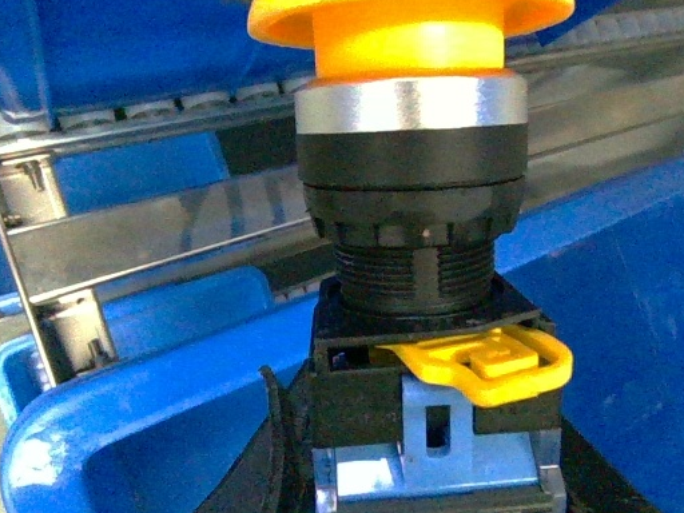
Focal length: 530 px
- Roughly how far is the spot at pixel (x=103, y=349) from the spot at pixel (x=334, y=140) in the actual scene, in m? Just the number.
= 0.257
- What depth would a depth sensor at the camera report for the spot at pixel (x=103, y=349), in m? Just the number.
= 0.282
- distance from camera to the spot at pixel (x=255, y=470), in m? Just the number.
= 0.069
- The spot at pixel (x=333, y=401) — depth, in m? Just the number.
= 0.068
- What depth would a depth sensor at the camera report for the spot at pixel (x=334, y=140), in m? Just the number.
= 0.065
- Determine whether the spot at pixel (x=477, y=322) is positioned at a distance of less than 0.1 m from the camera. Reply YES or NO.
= YES
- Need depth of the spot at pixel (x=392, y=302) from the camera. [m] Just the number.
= 0.070
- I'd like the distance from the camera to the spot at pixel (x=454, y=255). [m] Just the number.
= 0.067
